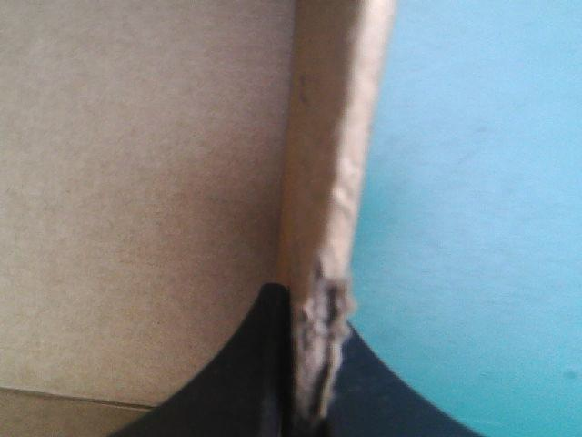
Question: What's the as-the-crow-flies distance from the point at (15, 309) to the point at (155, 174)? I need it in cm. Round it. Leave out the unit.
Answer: 8

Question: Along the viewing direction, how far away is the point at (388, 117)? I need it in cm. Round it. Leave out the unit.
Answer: 17

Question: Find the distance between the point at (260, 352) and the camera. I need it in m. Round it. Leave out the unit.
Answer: 0.08

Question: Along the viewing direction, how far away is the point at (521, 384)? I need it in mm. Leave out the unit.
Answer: 193

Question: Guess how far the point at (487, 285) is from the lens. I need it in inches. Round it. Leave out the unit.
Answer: 7

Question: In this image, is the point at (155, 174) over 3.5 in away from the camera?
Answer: yes

